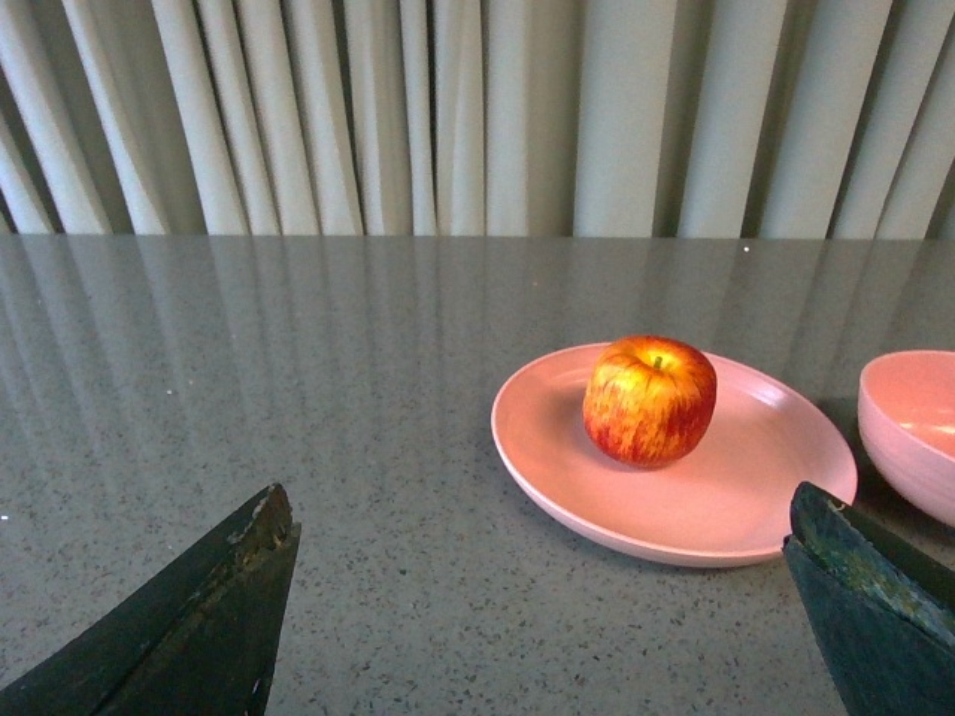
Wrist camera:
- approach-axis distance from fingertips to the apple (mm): 179
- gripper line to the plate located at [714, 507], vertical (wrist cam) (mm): 151 down
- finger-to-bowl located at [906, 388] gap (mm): 358
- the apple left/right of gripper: right
